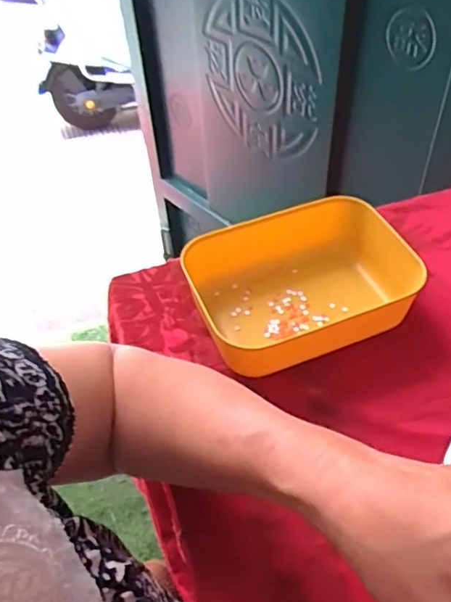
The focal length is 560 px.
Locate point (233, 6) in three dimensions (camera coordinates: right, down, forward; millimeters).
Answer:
(12, -453, 886)

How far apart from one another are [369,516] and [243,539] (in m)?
0.193

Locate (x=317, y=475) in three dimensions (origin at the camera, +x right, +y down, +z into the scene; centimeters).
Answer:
(4.0, 7.5, 23.8)

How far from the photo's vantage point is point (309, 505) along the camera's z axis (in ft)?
0.773

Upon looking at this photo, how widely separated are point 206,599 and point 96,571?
4.69 inches

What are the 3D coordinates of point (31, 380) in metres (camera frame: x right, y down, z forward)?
(-0.105, 0.043, 0.302)

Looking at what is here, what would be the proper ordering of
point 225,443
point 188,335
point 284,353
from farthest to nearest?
point 188,335
point 284,353
point 225,443

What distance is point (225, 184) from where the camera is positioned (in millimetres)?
1174

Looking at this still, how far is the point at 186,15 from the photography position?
1.048 m

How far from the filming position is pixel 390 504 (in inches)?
8.45

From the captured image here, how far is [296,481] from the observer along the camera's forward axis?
242 millimetres

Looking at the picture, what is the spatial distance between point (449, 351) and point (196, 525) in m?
0.268

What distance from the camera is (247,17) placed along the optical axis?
2.881 ft

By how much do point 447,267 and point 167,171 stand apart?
0.915 meters

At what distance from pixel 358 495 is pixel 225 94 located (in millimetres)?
928

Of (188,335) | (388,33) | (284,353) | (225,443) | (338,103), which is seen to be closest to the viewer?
(225,443)

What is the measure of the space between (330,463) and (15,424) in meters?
0.155

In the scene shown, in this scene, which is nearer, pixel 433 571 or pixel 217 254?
pixel 433 571

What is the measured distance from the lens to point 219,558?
37.9 cm

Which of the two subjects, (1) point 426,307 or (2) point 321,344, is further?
(1) point 426,307

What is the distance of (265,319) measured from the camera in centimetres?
52.4

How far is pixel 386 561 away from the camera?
0.207 m

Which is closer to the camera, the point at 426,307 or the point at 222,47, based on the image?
the point at 426,307
